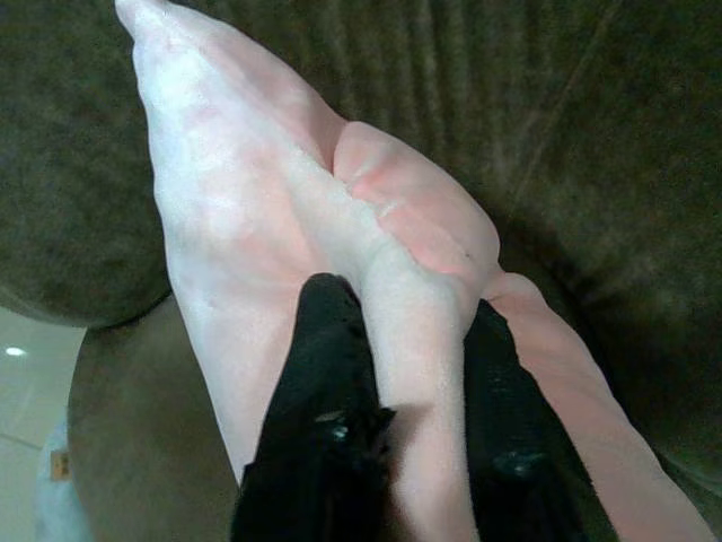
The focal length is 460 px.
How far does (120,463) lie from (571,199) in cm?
52.7

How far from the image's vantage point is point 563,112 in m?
0.323

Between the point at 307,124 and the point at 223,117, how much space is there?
0.030 meters

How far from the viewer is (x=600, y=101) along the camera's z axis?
30.0 centimetres

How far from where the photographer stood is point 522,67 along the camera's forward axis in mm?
324

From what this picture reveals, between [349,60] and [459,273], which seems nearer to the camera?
[459,273]

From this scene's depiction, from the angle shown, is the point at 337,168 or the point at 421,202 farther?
the point at 337,168

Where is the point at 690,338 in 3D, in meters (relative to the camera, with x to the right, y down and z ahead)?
(0.211, 0.045, 0.289)

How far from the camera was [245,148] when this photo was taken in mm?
134

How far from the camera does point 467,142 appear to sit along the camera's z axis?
388mm

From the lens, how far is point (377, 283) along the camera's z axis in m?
0.069

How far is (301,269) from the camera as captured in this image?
11.4cm

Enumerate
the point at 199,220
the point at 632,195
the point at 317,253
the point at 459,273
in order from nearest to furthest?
the point at 459,273, the point at 317,253, the point at 199,220, the point at 632,195

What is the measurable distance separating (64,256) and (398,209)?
1.693 ft

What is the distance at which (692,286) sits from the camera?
28.0cm

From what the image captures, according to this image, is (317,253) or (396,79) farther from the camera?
(396,79)

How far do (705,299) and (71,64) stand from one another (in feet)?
1.744

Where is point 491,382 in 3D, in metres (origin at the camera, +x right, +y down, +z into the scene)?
(0.018, 0.015, 0.062)

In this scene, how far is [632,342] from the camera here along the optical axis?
34.7 centimetres

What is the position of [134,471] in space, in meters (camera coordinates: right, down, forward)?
(-0.241, 0.219, 0.489)

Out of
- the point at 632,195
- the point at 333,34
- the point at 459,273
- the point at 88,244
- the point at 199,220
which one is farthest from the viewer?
the point at 88,244

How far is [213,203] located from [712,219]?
0.277 metres

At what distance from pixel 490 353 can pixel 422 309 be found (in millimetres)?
12
